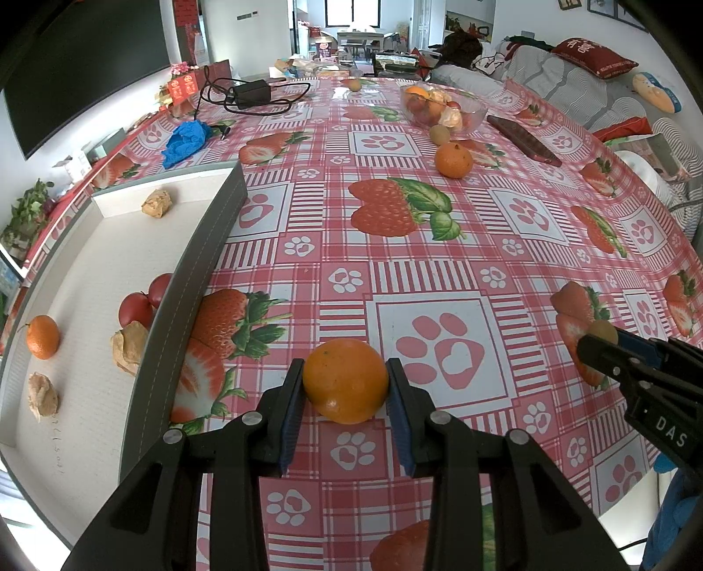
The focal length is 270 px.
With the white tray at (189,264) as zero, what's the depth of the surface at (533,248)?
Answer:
roughly 4.3 centimeters
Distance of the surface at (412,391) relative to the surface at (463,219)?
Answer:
roughly 15.5 centimeters
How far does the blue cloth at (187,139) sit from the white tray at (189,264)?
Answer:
roughly 29.7 centimeters
